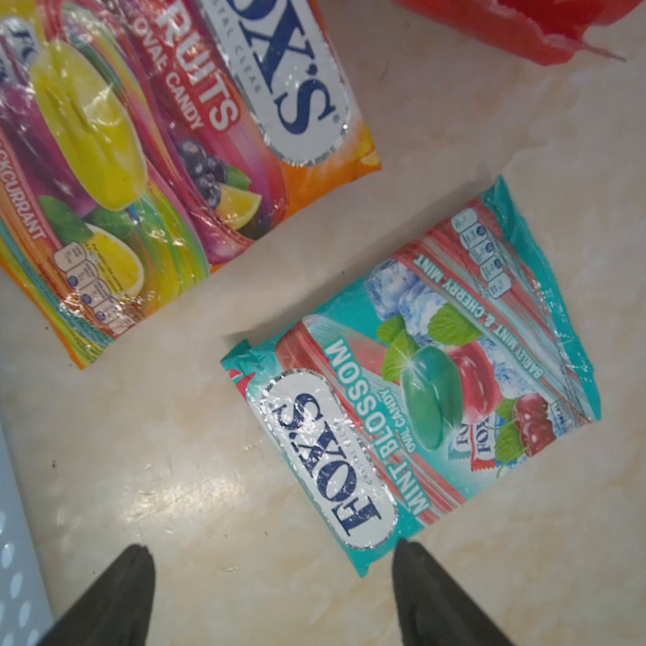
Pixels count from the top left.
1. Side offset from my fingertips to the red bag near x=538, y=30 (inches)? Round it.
Right: 4 in.
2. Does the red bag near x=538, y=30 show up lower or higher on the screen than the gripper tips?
Higher.
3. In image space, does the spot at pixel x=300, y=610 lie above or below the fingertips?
Below.
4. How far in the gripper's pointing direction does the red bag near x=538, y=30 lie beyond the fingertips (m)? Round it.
0.10 m.
